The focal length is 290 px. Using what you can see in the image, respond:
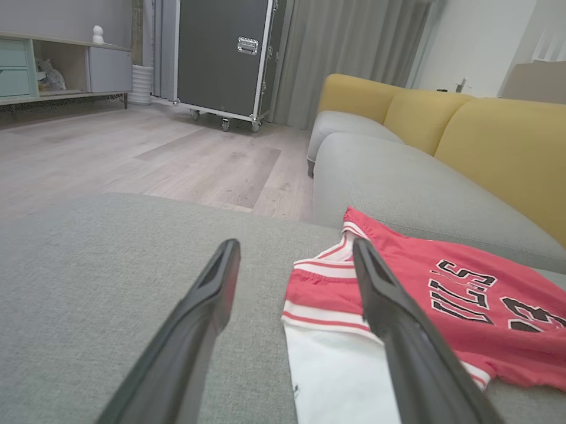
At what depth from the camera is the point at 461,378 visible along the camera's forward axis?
0.182 feet

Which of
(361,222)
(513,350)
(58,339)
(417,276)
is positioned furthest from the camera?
(361,222)

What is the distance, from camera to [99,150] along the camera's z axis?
5.220 ft

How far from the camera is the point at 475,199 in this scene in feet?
2.490

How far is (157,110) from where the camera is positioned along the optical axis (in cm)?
282.1

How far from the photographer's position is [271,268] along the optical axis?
0.299 m

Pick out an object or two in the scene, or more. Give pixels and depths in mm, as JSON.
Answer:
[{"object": "mustard-yellow backrest", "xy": [553, 164], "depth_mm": 785}]

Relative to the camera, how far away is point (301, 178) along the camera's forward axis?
5.921 ft

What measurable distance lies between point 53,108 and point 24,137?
849mm

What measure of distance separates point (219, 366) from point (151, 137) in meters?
2.094

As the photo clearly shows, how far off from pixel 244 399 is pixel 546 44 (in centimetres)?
218.7

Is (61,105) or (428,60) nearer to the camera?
(61,105)

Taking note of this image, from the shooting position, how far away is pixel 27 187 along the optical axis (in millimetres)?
1110

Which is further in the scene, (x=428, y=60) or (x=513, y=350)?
(x=428, y=60)

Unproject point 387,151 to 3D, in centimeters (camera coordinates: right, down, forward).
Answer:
(42.6, -24.7, 116.3)

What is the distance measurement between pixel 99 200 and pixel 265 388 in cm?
35.7

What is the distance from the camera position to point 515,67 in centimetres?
152.2

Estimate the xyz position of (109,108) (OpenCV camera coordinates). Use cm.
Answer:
(-149.8, -89.7, 256.2)
